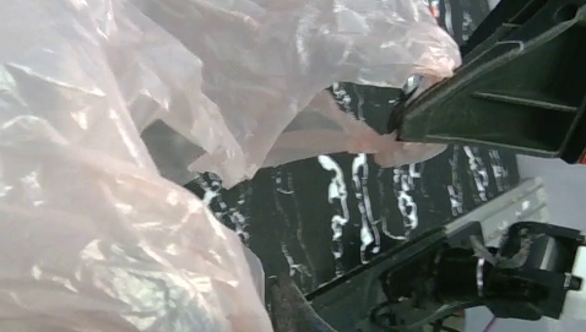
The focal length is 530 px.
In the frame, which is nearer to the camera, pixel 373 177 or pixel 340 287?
pixel 340 287

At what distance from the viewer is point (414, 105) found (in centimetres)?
23.7

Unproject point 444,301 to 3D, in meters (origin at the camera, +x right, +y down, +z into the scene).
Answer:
(0.165, 0.148, 0.574)

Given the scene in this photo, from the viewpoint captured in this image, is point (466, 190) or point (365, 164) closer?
point (365, 164)

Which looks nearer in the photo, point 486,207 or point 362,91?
point 362,91

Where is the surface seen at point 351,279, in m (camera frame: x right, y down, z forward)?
(0.056, 0.111, 0.510)

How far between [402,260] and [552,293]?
0.473 feet

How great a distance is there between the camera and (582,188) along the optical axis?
2.489 ft

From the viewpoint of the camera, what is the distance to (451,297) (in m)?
0.564

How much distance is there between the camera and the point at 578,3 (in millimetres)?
226

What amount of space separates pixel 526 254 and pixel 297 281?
0.222 meters

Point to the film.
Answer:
(39,125)

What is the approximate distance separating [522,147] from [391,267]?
315 mm

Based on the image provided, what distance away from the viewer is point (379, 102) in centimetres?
56.4

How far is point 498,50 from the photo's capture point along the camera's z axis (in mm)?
235

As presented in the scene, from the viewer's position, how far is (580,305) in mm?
473

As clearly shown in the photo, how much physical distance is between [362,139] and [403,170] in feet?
1.099

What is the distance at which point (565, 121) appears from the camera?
9.85 inches
